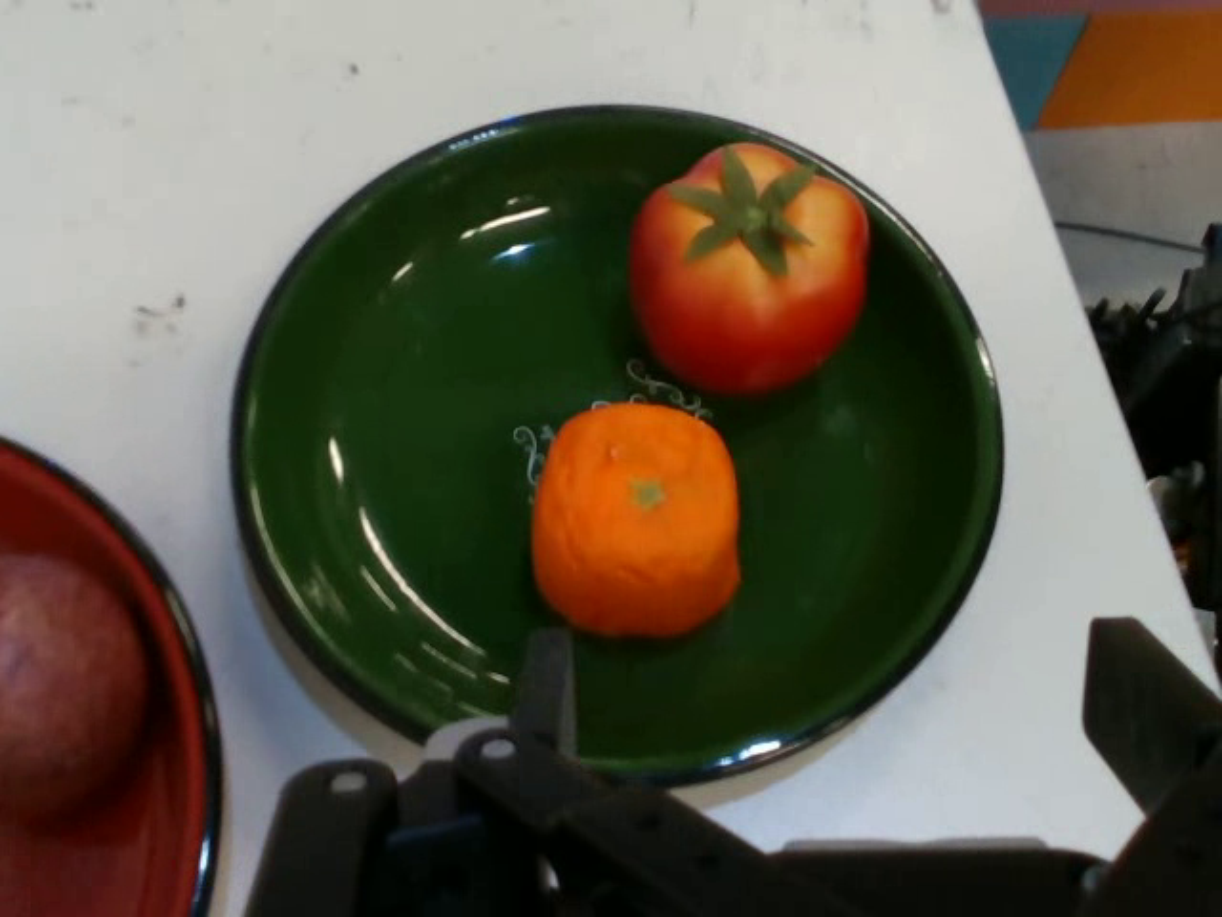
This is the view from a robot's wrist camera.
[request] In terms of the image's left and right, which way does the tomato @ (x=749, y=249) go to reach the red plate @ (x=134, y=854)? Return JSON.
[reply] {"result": "left"}
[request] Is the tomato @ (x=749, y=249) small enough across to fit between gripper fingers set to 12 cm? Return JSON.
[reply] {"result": true}
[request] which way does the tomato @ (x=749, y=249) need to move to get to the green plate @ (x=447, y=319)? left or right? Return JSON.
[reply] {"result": "left"}
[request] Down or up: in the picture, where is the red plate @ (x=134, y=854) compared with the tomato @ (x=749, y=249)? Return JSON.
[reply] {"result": "down"}
